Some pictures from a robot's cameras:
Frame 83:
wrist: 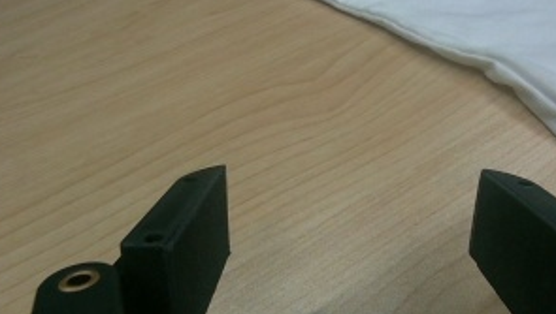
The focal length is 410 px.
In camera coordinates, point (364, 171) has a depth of 14.8 centimeters.
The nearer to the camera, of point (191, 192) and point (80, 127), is point (191, 192).
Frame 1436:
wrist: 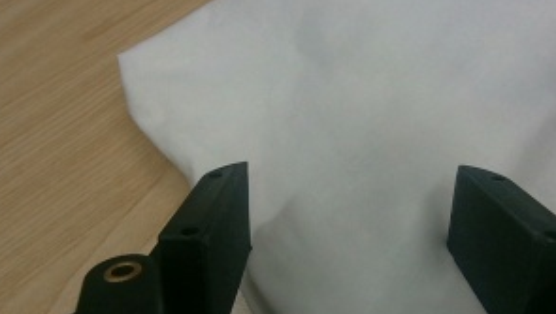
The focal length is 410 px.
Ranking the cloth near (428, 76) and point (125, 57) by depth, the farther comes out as point (125, 57).
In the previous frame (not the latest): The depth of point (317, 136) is 16.8 centimeters.
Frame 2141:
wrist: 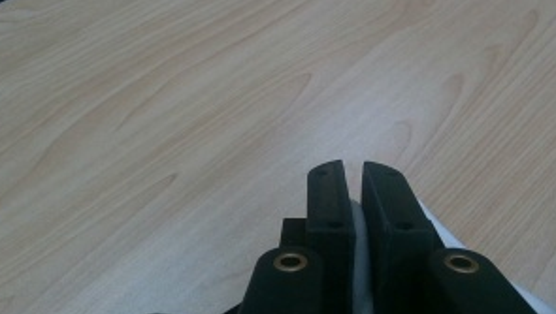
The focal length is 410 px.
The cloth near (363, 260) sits 8.5 centimeters from the camera.
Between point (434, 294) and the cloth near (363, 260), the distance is 2.3 centimeters.
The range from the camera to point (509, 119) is 22.5 centimeters.
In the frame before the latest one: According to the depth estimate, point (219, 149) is 13.5 centimeters from the camera.
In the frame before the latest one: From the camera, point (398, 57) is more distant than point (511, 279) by 7.1 centimeters.
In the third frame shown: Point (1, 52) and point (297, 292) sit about 28.8 centimeters from each other.
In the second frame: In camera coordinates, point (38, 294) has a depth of 12.8 centimeters.
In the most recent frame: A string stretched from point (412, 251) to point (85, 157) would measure 20.4 centimeters.
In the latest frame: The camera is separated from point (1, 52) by 27.3 centimeters.
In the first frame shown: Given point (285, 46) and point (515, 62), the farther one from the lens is point (285, 46).
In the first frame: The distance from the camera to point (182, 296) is 7.2 centimeters.
